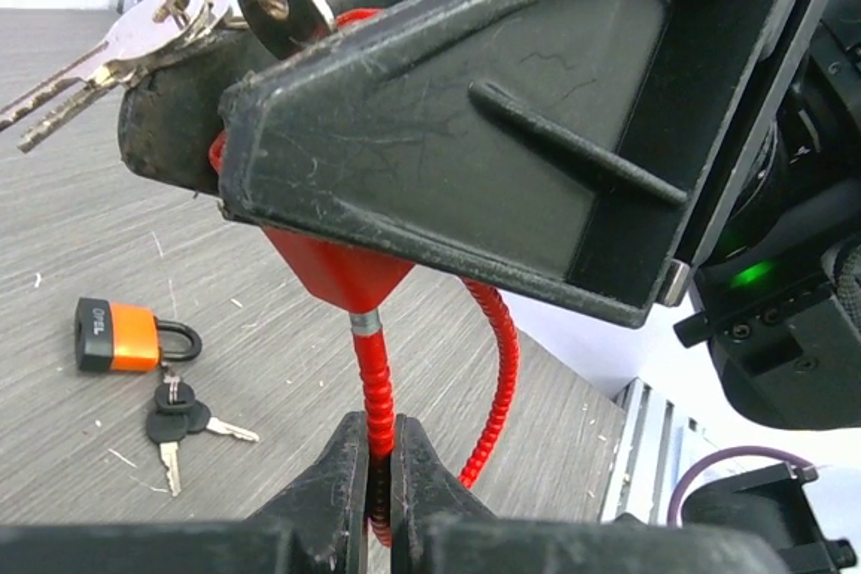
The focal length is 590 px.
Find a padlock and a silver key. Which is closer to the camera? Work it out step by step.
Padlock: at (113, 334), depth: about 33.3 cm
Silver key: at (151, 26), depth: about 7.4 cm
Compare the depths: 7.4 < 33.3
Answer: silver key
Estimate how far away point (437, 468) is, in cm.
10.4
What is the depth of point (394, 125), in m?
0.069
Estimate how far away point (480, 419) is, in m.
0.467
